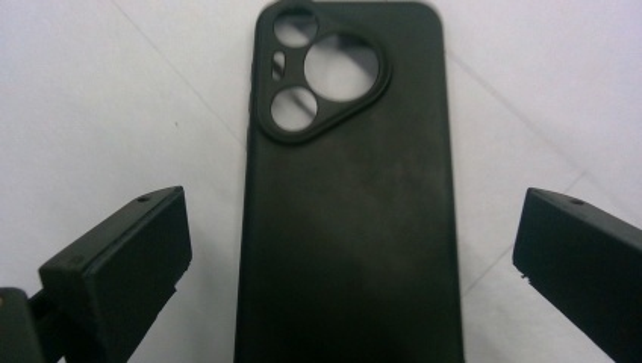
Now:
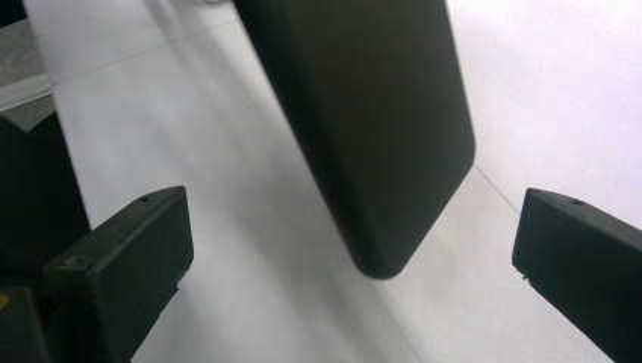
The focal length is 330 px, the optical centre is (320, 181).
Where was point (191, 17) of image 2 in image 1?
out of view
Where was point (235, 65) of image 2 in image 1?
out of view
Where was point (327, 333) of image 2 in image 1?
[209, 218]
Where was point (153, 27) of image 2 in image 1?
out of view
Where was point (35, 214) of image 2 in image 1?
out of view
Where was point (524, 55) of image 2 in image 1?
out of view
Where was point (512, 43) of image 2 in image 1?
out of view
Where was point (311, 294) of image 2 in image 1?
[185, 180]
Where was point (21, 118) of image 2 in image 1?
out of view
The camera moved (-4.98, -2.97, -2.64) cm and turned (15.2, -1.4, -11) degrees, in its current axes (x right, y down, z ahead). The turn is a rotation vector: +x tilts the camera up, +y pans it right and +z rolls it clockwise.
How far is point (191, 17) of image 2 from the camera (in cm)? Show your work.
Match in image 1: out of view, so can't triangulate
Estimated depth ≈ 24.7 cm
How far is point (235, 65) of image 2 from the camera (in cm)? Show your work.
Match in image 1: out of view, so can't triangulate
Estimated depth ≈ 22.6 cm
